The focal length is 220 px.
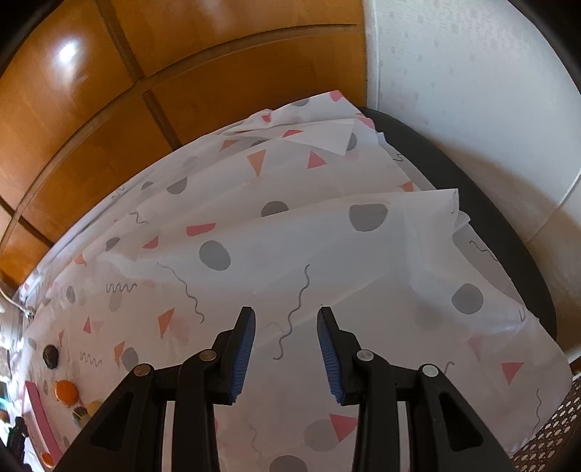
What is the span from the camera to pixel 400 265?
0.17 m

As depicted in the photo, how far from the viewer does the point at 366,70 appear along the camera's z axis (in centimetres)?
31.1

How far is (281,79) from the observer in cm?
28.7

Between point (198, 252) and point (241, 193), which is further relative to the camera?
point (241, 193)

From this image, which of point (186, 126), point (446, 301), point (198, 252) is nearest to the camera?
point (446, 301)

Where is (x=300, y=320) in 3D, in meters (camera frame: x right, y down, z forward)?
(0.012, 0.055, 0.177)

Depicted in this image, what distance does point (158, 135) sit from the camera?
11.03 inches

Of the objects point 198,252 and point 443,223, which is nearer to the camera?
point 443,223

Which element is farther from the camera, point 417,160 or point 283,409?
point 417,160

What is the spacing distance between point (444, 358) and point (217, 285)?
217 mm

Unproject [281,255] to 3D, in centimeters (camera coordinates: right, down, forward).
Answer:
(-0.3, 0.2, 18.5)

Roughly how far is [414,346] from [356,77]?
0.45 meters

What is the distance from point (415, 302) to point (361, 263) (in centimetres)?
6.0

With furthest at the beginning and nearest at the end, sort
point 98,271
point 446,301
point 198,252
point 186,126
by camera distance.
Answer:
point 186,126 → point 98,271 → point 198,252 → point 446,301

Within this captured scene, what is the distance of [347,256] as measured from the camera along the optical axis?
175 mm

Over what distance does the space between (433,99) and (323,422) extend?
1.437 ft

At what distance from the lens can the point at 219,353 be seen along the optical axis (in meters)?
0.08

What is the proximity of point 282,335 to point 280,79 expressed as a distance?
37.0 cm

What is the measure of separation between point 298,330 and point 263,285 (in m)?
0.05

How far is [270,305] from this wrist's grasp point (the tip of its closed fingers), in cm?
6.1

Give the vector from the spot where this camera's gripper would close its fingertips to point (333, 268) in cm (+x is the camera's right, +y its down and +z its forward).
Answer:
(3.9, -2.4, 5.2)

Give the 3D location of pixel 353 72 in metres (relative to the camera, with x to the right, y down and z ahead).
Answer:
(0.129, -0.345, 0.306)

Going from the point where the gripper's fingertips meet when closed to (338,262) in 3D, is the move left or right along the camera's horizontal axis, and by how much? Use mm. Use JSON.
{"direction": "right", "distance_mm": 42}

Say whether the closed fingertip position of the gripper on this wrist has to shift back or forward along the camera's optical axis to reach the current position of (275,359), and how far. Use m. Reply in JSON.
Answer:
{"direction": "forward", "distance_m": 0.038}

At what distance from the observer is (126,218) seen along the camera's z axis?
242 mm

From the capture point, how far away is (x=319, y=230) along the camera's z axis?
0.561 ft

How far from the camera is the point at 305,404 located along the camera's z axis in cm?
14.6
